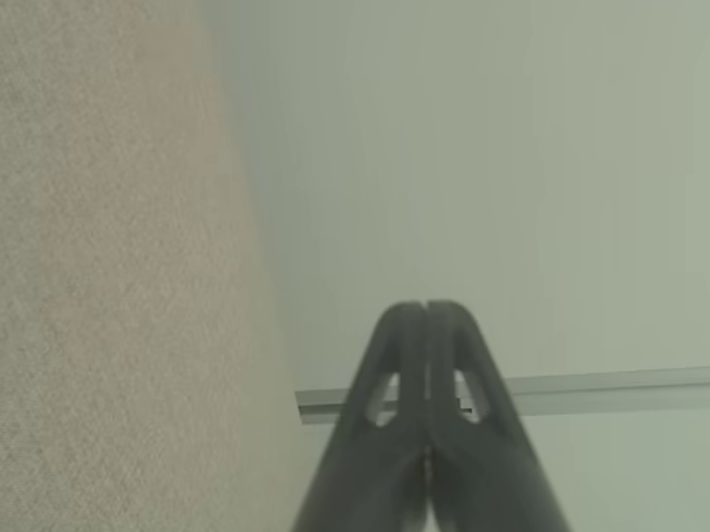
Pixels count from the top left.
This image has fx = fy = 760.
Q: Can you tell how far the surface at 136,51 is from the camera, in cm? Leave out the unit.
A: 34.1
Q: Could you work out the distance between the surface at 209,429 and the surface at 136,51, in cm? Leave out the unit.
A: 18.2
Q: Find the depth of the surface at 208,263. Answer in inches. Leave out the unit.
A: 15.9
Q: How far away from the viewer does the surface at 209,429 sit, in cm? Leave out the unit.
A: 38.5
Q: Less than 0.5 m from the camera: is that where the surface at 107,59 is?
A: Yes.
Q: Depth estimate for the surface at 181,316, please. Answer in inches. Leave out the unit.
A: 14.2
